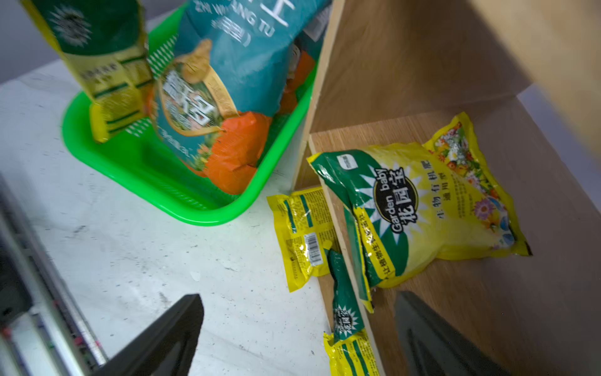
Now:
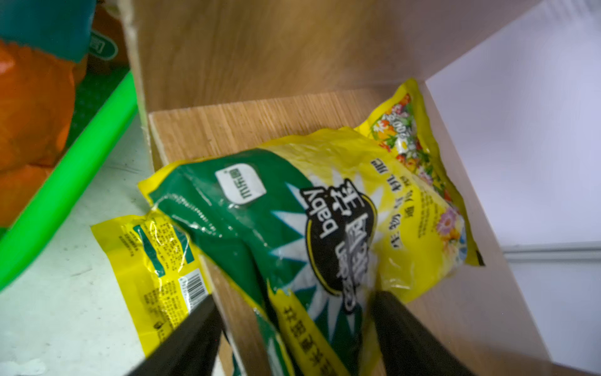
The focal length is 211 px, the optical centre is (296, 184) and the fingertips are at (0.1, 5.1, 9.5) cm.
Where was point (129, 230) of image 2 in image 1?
[281, 202]
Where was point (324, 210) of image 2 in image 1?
[384, 179]
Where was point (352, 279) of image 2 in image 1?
[398, 218]
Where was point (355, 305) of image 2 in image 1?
[400, 231]
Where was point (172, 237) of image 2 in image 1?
[301, 210]
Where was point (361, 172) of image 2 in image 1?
[411, 165]
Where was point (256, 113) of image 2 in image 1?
[356, 132]
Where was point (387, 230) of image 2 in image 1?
[431, 205]
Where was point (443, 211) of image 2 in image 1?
[477, 200]
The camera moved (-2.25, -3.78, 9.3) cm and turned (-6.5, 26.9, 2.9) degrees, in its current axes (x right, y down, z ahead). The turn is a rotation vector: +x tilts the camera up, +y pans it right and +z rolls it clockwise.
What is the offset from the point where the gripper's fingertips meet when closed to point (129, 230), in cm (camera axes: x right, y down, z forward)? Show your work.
Match in image 1: (281, 202)
Lens distortion: small
Corrected for the turn = (281, 202) rotated by (6.5, -26.9, -2.9) degrees = (170, 182)
Disparity in y = 182 - 230 = -48 px
Pixels from centre = 182 - 184 = -2 px
Depth = (focal length * move down - pixels from centre * move ahead) / disparity = (211 * (-3.78) - (-2) * 9.3) / (-48) = (-797.58 - (-18.6)) / (-48) = -778.98 / (-48) = 16.2 cm
Right of the camera: about -12.9 cm
Down from the camera: about 3.3 cm
Offset = (right, down, depth) - fingertips = (-12.9, 3.3, 16.2) - (0.1, 5.1, 9.5) = (-13.0, -1.8, 6.7) cm
Between the fingers? no
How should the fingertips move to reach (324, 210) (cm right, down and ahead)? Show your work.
Match in image 1: (384, 179)
Lens distortion: small
Corrected for the turn = (384, 179) rotated by (6.5, -26.9, -2.9) degrees = (280, 154)
Disparity in y = 154 - 210 = -56 px
Pixels from centre = 154 - 184 = -30 px
Depth = (focal length * move down - pixels from centre * move ahead) / disparity = (211 * (-3.78) - (-30) * 9.3) / (-56) = (-797.58 - (-279)) / (-56) = -518.58 / (-56) = 9.3 cm
Right of the camera = (x - centre x) * depth / focal length = (324 - 296) * 9.3 / 211 = 1.2 cm
Down from the camera = (y - centre y) * depth / focal length = (210 - 184) * 9.3 / 211 = 1.1 cm
Offset = (right, down, depth) - fingertips = (1.2, 1.1, 9.3) - (0.1, 5.1, 9.5) = (1.1, -4.0, -0.2) cm
Between the fingers? no
